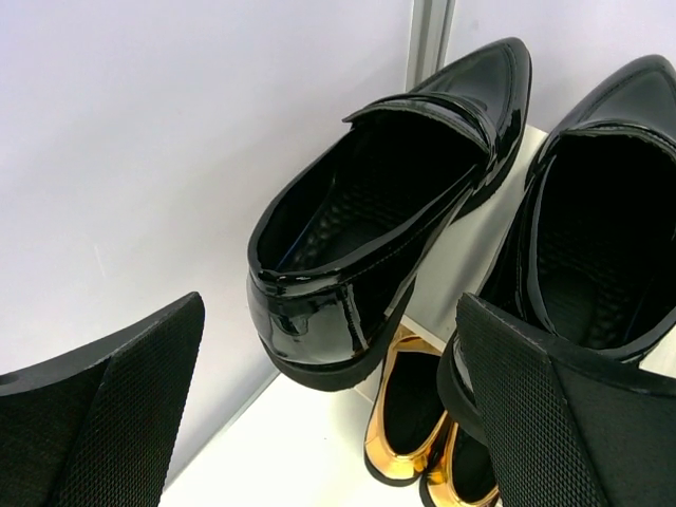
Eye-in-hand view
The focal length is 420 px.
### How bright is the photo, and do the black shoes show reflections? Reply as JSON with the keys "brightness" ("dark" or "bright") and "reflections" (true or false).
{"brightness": "bright", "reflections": true}

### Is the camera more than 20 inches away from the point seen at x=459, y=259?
no

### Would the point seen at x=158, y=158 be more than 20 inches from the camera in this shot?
no

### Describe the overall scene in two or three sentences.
Glossy black slip-on shoes sit against a pale background, with a second, shiny gold-coloured pair partly visible lower down. Dark, textured gripper fingers reach into view from the bottom left and bottom right, on either side of one black shoe's heel.

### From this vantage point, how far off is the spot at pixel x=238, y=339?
19.1 inches

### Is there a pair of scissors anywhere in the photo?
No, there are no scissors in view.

